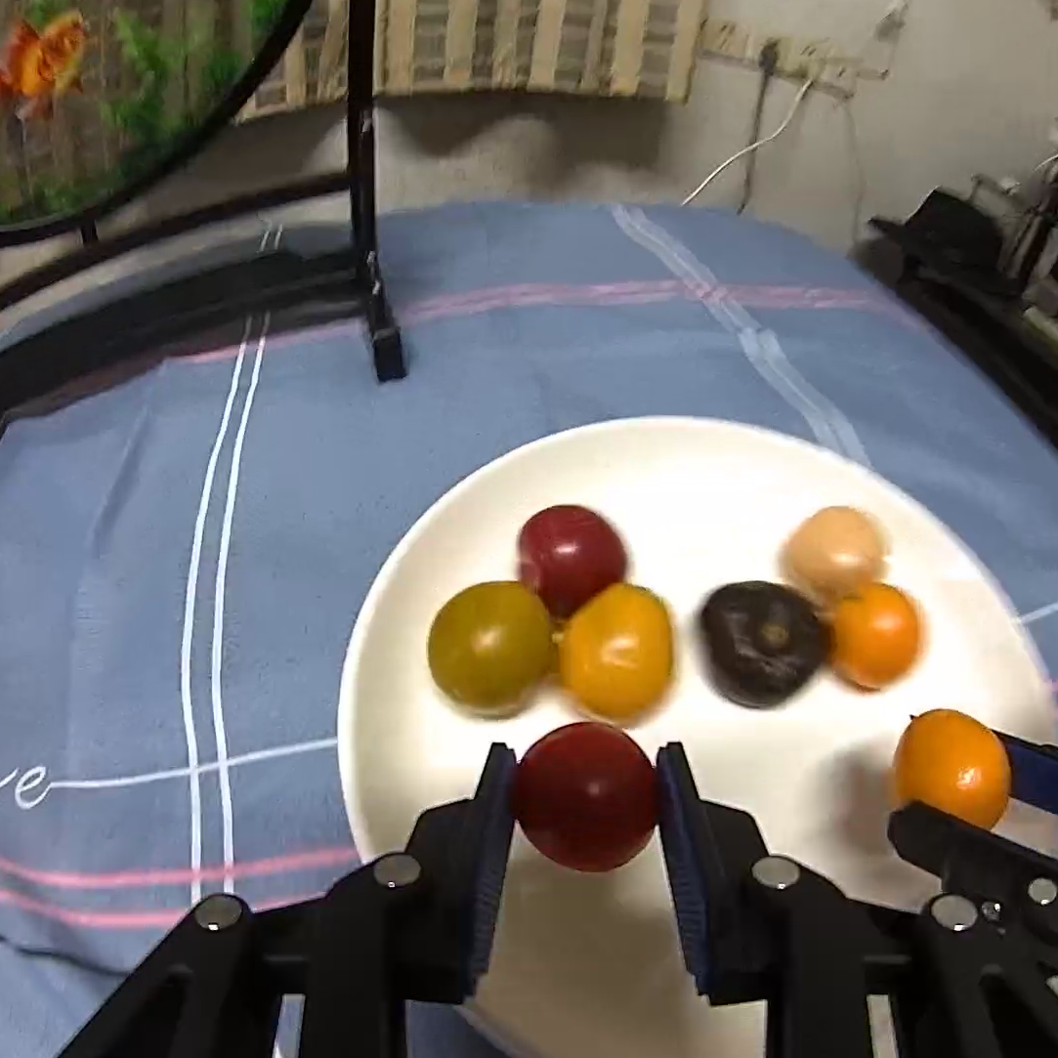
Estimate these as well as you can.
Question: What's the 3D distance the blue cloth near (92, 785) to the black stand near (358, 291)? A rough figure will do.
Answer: roughly 30cm

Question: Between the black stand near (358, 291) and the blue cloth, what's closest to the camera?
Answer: the blue cloth

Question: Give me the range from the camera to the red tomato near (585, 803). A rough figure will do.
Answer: roughly 11cm

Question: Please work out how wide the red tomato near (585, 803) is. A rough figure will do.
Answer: roughly 3cm

